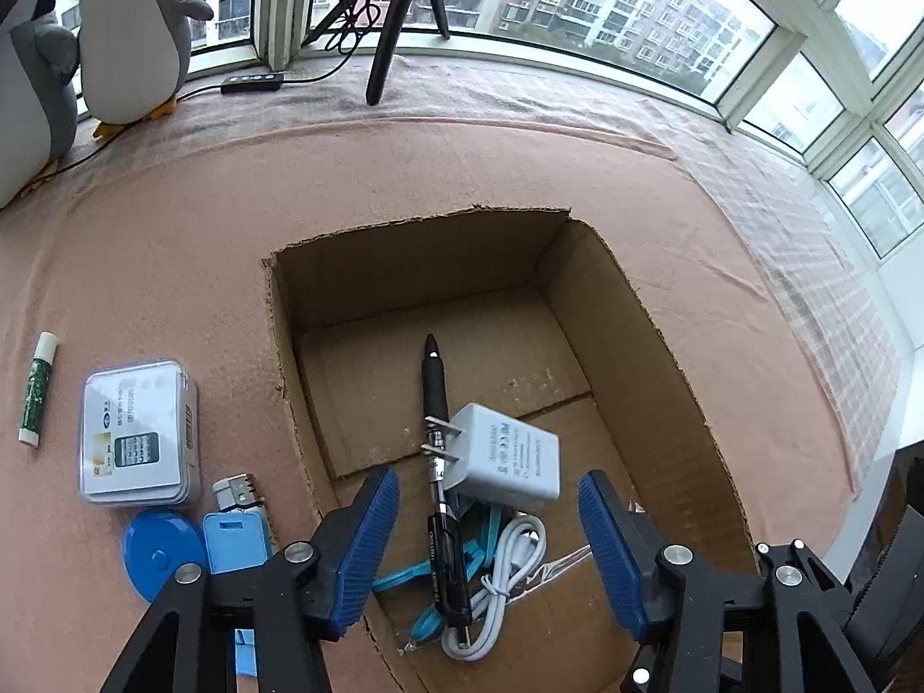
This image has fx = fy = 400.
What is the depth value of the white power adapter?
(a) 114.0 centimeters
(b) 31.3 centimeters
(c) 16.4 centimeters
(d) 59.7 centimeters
(c)
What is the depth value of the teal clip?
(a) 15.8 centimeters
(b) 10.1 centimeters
(a)
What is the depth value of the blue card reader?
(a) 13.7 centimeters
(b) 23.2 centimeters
(a)
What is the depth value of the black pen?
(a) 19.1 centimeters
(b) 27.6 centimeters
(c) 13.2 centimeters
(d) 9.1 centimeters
(a)
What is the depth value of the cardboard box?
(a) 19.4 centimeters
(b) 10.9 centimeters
(a)
